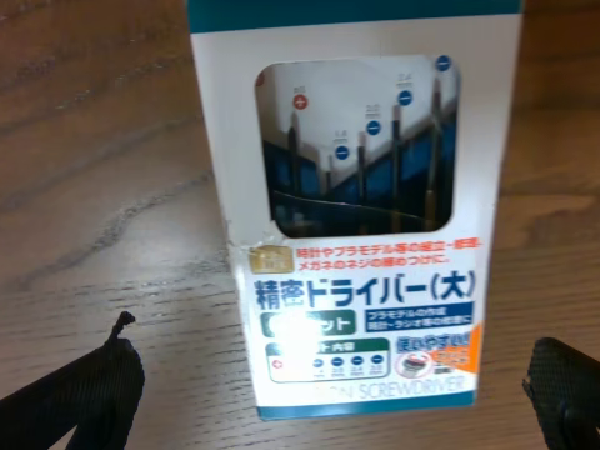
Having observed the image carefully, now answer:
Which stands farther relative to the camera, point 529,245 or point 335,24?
point 529,245

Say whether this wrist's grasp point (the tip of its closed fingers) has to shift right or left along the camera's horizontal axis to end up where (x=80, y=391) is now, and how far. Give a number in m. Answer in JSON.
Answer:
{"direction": "left", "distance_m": 0.049}

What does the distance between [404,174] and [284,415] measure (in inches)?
3.57

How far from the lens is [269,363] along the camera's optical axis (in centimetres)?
13.0

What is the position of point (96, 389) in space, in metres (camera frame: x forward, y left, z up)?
(0.085, 0.041, -0.033)

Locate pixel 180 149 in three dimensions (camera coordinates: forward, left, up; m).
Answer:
(0.125, 0.036, 0.023)

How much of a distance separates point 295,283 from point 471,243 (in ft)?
0.17

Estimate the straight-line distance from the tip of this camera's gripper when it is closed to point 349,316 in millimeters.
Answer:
28

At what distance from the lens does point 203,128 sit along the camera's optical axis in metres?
0.12

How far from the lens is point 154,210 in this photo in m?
0.13

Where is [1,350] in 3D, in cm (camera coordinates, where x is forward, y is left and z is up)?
(15.8, 11.0, -4.7)

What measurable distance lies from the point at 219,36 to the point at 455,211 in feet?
0.24

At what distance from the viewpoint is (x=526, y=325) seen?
147mm

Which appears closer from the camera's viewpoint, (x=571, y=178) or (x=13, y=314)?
(x=571, y=178)

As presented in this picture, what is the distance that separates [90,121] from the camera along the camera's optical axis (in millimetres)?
123

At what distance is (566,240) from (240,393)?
0.441 ft

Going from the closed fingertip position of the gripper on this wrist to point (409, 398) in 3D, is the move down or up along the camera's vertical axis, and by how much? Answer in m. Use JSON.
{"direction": "down", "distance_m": 0.024}

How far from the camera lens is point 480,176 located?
0.335ft

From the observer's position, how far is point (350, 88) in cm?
11.1

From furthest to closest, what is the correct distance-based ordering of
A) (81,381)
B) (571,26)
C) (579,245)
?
1. (579,245)
2. (571,26)
3. (81,381)

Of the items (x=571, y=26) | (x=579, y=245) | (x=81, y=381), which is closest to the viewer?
(x=81, y=381)

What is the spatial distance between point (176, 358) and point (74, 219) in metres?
0.06

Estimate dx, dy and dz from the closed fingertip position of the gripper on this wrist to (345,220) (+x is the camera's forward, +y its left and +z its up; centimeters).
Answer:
(1.7, -0.6, 3.6)

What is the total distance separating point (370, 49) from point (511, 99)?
2.06 inches

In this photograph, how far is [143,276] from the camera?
14.4 centimetres

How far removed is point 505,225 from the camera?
0.430ft

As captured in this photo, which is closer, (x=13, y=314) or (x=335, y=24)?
(x=335, y=24)
